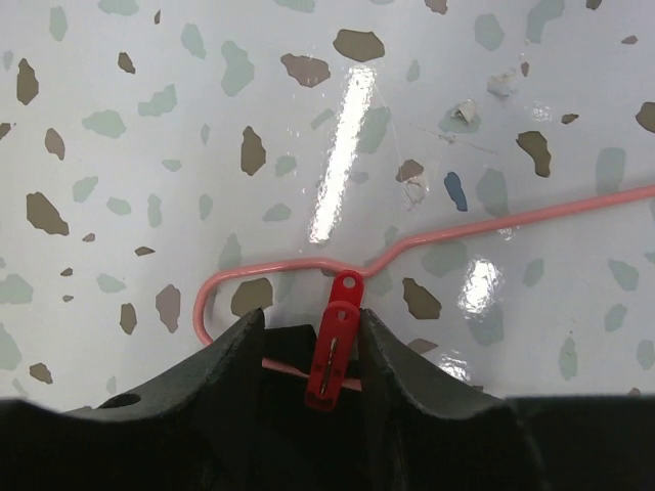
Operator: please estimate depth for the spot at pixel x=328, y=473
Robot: 14.7 cm
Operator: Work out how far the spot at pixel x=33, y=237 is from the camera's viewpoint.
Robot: 18.0 cm
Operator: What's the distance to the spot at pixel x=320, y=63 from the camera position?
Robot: 16.1 cm
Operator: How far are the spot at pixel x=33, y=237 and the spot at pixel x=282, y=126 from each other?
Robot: 12.6 cm
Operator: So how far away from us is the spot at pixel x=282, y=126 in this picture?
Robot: 16.4 cm
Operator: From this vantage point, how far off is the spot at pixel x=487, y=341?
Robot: 16.2 cm
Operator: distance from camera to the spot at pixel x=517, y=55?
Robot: 15.3 cm
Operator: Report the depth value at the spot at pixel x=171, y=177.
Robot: 17.1 cm
